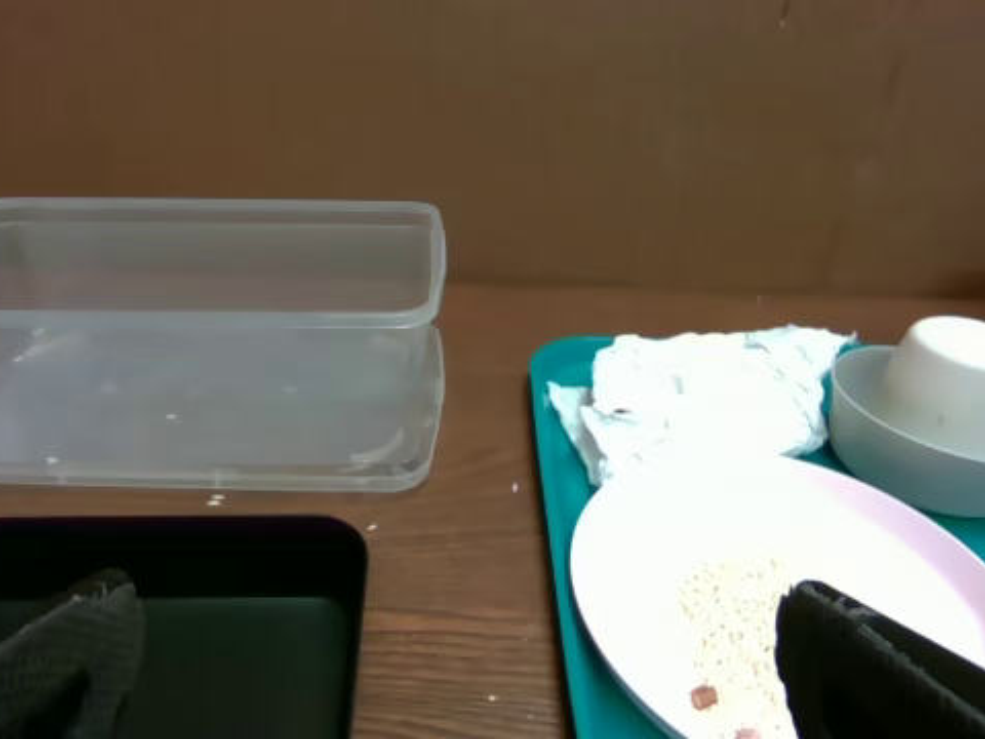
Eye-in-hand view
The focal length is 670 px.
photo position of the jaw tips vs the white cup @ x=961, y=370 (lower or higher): Lower.
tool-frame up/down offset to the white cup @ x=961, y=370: 3 inches down.
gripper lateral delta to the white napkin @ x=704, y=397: 6 inches to the right.
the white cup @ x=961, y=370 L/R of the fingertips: Right.
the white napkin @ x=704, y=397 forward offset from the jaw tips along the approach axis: 11 inches.
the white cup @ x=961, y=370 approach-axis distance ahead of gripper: 9 inches.
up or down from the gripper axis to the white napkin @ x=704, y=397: Down.
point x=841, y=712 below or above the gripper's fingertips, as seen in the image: Below.
